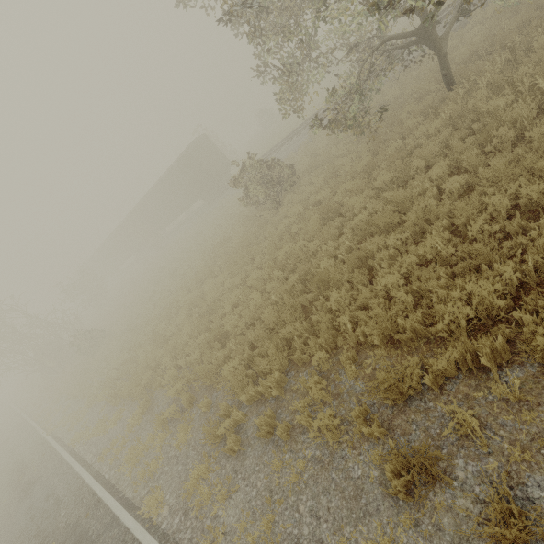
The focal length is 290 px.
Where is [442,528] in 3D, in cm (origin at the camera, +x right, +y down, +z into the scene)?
(180, 270, 314)

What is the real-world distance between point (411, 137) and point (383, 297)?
624cm

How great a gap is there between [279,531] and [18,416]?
31385mm

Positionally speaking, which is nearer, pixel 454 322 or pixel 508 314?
pixel 508 314

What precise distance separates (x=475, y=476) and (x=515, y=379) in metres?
1.15

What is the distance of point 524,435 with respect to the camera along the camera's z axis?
3158 mm

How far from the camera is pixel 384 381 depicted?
3995mm

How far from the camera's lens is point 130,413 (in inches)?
412

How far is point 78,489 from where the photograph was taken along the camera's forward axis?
8996 mm

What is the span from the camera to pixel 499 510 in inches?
104

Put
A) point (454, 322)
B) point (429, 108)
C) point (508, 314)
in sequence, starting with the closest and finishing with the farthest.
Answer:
point (508, 314) → point (454, 322) → point (429, 108)

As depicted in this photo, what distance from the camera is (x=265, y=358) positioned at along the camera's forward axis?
270 inches

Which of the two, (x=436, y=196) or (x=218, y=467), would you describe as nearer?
(x=218, y=467)

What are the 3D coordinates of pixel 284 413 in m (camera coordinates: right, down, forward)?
(0.23, 2.69, 5.67)

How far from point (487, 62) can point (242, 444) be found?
1191 centimetres

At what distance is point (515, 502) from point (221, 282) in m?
10.7

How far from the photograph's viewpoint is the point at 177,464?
684 cm

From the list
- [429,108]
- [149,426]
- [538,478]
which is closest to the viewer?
[538,478]

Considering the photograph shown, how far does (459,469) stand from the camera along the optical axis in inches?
132

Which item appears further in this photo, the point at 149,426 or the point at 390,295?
the point at 149,426

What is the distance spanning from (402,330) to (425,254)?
1700mm

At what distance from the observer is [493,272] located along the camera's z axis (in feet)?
14.6
